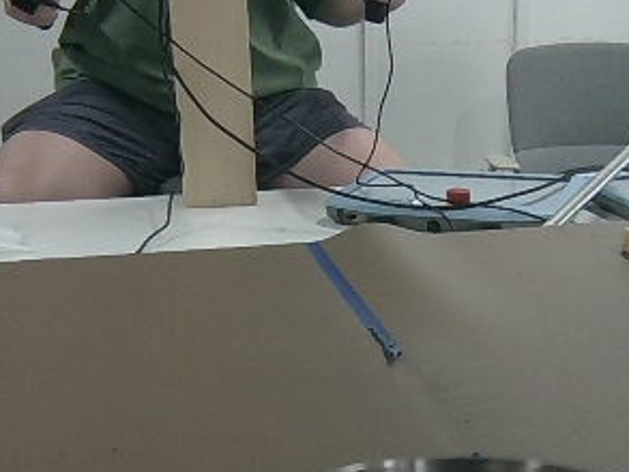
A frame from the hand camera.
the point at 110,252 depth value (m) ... 1.13
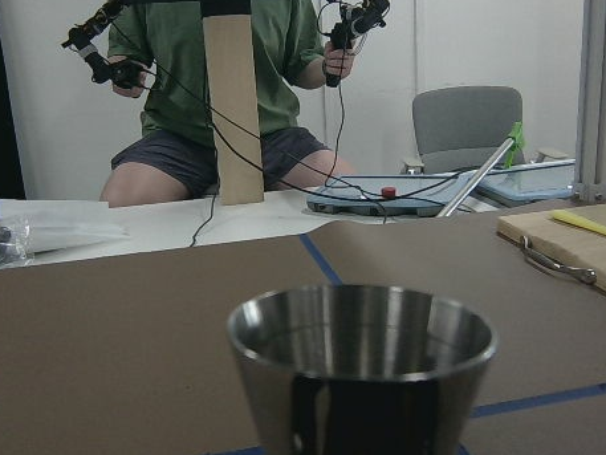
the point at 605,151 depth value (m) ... 0.75
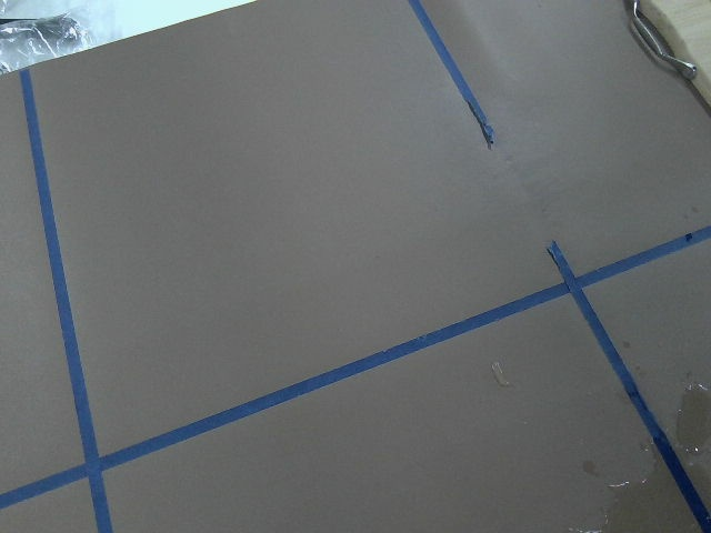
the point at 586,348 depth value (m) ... 0.41
